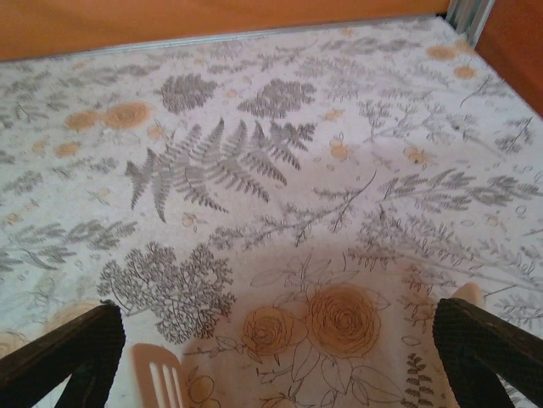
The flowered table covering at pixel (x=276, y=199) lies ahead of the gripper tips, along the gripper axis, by 5.3 in.
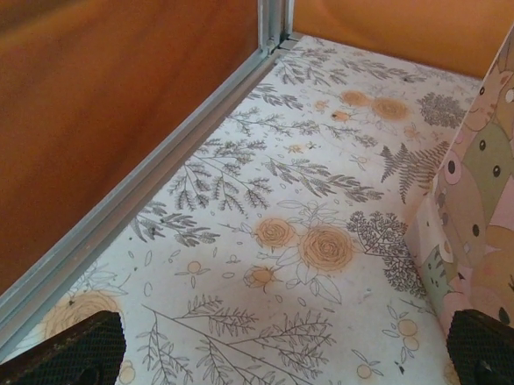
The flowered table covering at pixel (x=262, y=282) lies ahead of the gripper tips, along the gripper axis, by 4.7 in.
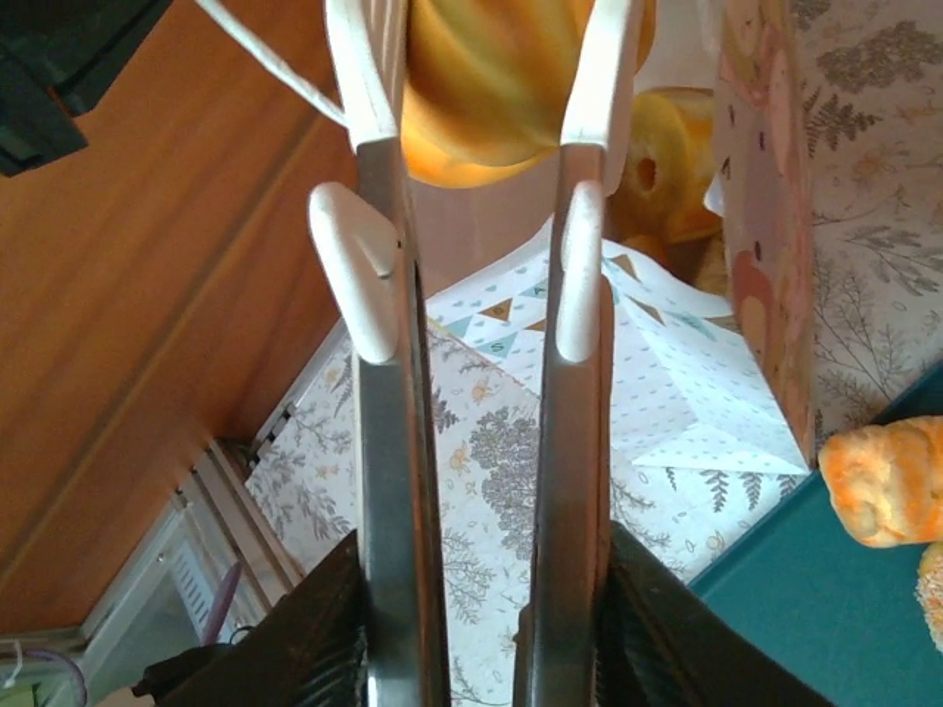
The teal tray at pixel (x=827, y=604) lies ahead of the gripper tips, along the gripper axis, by 5.6 in.
